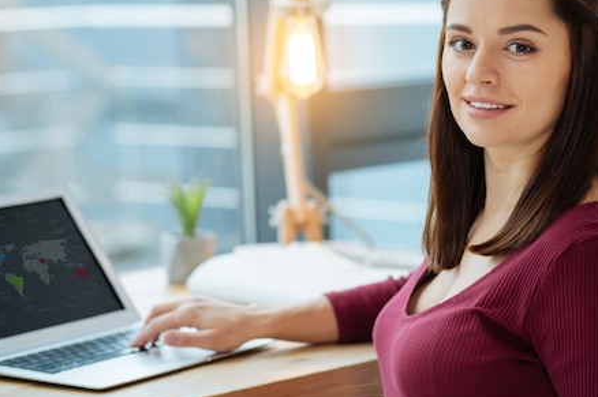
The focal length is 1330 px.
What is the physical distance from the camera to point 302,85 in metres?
2.44

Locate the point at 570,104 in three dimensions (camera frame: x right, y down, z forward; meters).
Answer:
(0.30, -0.11, 1.48)

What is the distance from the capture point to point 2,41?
2.61 metres

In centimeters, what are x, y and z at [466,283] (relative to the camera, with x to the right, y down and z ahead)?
(20, 10, 156)

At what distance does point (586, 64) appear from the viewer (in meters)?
1.47

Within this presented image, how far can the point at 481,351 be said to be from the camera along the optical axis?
1.41m

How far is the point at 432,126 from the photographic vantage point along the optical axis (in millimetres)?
1712

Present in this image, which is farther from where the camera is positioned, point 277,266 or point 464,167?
point 277,266

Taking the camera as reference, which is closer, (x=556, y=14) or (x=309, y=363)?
(x=556, y=14)

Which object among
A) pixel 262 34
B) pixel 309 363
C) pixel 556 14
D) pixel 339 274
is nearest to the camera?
pixel 556 14

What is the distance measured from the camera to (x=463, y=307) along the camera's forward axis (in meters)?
1.45

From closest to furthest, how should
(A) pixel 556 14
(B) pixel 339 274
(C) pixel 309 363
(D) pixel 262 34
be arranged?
(A) pixel 556 14
(C) pixel 309 363
(B) pixel 339 274
(D) pixel 262 34

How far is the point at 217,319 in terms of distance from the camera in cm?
182

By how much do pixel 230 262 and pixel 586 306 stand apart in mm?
1008

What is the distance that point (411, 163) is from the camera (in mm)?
3073

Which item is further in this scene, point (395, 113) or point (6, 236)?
point (395, 113)

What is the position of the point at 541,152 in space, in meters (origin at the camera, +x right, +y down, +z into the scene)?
(0.28, -0.05, 1.53)

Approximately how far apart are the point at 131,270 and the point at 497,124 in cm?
150

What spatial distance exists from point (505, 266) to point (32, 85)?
147 cm

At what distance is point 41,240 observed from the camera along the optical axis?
1.97 metres

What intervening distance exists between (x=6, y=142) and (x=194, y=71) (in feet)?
1.54

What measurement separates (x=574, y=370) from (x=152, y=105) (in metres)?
1.71

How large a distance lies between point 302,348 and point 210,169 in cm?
115
